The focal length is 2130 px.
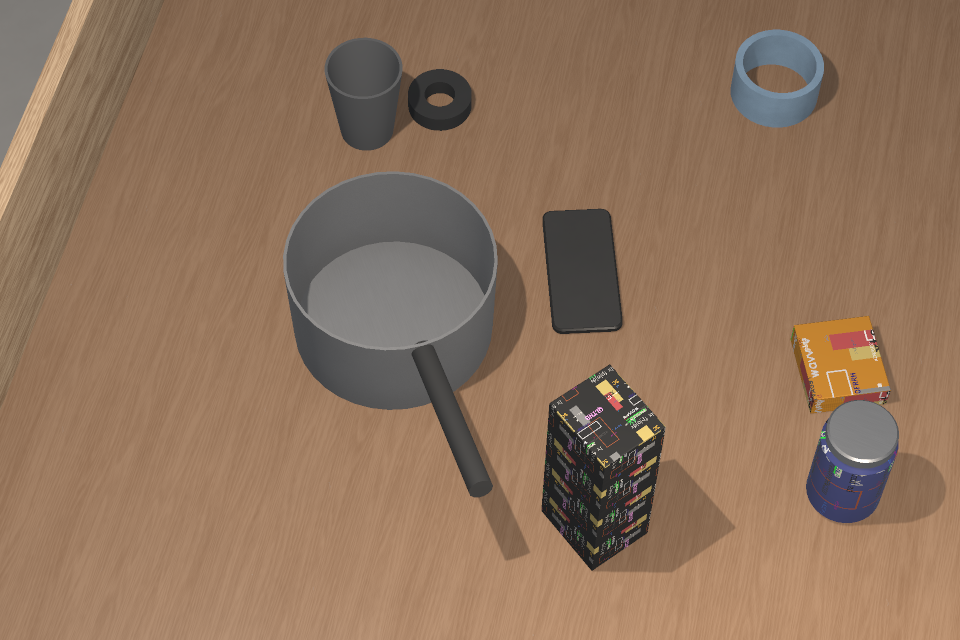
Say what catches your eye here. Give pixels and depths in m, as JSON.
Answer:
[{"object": "box", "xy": [601, 466], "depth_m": 1.773}, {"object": "jar", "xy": [852, 461], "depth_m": 1.869}]

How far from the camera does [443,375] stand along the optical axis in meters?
1.909

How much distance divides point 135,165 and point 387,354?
408mm

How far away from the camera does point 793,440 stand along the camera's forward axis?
6.604 ft

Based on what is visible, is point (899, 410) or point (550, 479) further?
point (899, 410)

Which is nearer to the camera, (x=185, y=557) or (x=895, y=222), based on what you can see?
(x=185, y=557)

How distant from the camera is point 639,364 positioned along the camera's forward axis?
6.744ft

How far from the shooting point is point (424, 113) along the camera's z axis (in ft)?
7.186

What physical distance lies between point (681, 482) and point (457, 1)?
0.621 m

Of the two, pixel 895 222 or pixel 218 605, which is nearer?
pixel 218 605

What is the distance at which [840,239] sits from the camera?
2.135 meters

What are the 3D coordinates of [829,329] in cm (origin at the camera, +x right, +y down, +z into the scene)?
(33.6, 0.9, 204.6)

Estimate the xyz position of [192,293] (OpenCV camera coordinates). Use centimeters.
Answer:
(-28.3, -2.6, 209.4)

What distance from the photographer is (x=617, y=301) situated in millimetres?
2084

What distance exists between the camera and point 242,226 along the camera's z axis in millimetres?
2137

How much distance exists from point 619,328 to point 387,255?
0.797 ft

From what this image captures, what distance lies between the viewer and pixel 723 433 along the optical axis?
201.6 cm

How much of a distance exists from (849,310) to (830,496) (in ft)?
0.781
